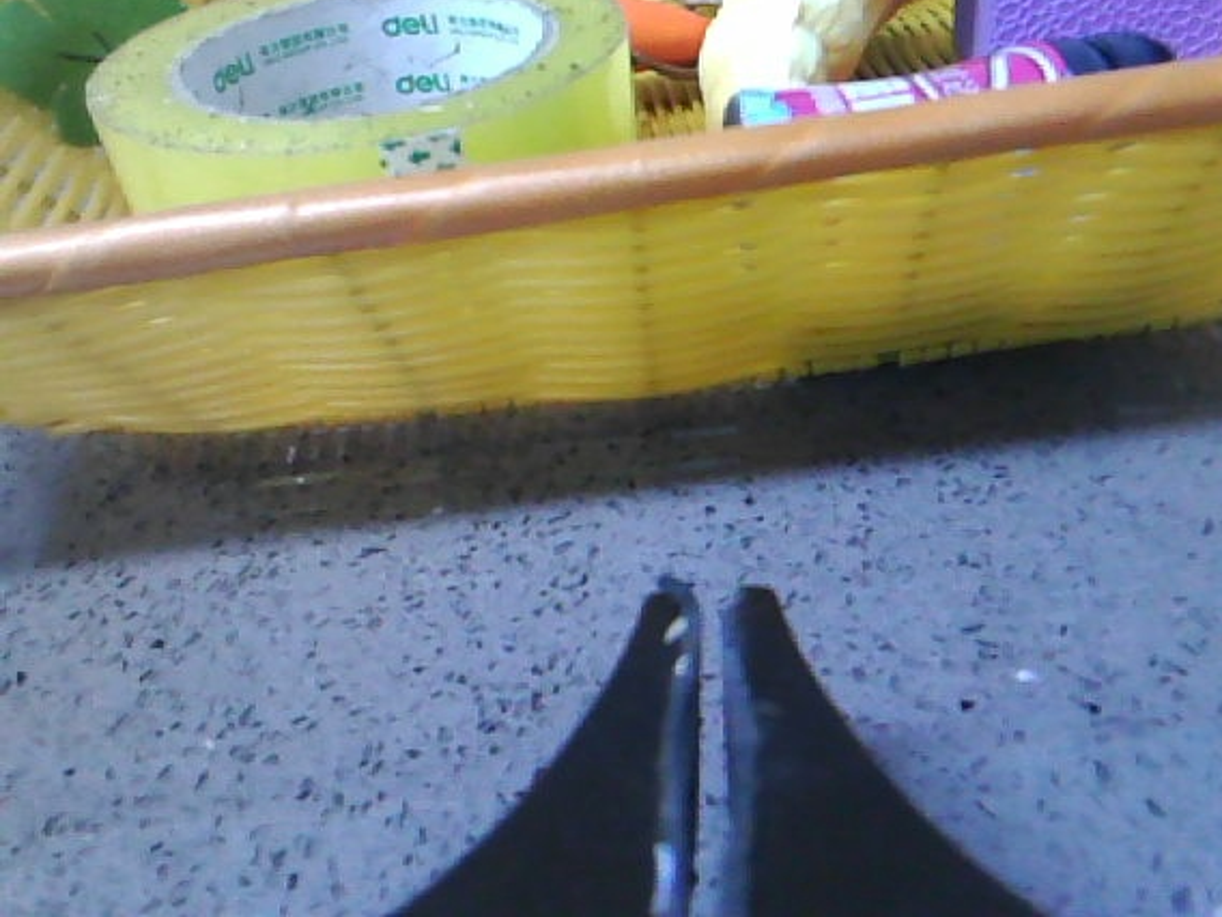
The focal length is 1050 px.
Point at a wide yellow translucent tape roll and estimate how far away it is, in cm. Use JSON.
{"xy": [368, 82], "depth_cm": 27.0}
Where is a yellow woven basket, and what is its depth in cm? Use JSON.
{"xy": [648, 295], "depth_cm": 16.8}
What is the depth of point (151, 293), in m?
0.150
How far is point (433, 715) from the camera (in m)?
0.156
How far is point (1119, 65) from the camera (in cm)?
18.9
